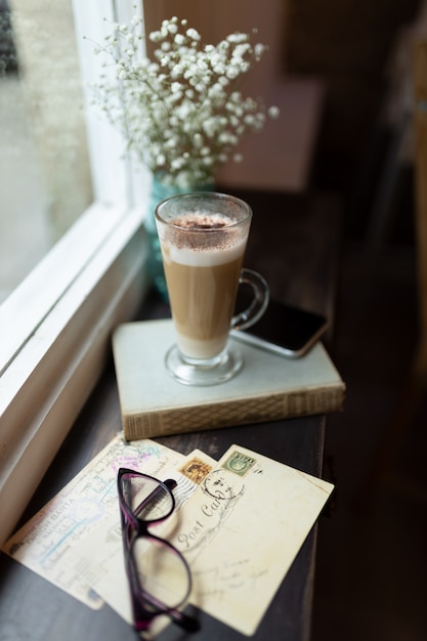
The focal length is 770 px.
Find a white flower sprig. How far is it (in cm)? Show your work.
Pixel: (179, 97)
Endpoints: (105, 36), (239, 157)
Span in pixels = √((239 - 105)² + (157 - 36)²) = 181 px
Actual span ≈ 15.2 cm
Depth = focal length · actual span / span in pixels = 770 · 15.2 / 181 = 64.7 cm
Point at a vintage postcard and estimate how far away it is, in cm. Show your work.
Pixel: (245, 533)
Endpoints: (214, 615), (273, 462)
Span in pixels = √((273 - 214)² + (615 - 462)²) = 164 px
Actual span ≈ 11.2 cm
Depth = focal length · actual span / span in pixels = 770 · 11.2 / 164 = 52.6 cm
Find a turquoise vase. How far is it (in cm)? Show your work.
Pixel: (152, 228)
Endpoints: (155, 289), (171, 184)
Span in pixels = √((171 - 155)² + (289 - 184)²) = 106 px
Actual span ≈ 10.0 cm
Depth = focal length · actual span / span in pixels = 770 · 10.0 / 106 = 72.6 cm
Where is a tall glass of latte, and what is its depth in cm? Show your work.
Pixel: (207, 282)
Endpoints: (203, 191), (209, 384)
Span in pixels = √((209 - 203)² + (384 - 191)²) = 193 px
Actual span ≈ 15.1 cm
Depth = focal length · actual span / span in pixels = 770 · 15.1 / 193 = 60.2 cm
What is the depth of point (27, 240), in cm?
78.6
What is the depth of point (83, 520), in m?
0.53
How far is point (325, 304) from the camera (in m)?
0.75
